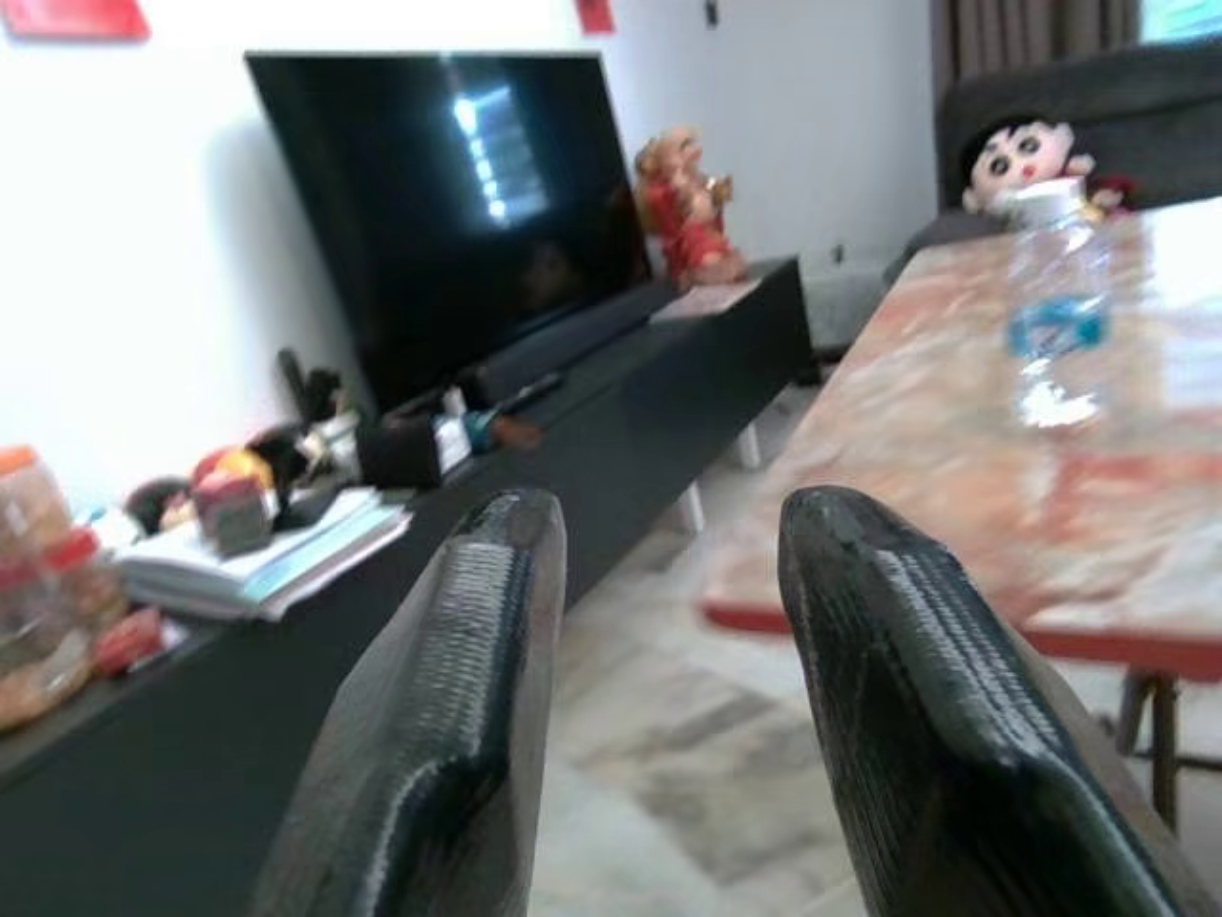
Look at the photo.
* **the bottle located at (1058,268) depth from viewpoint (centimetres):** 43.2
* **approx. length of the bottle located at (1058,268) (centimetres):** 14.0
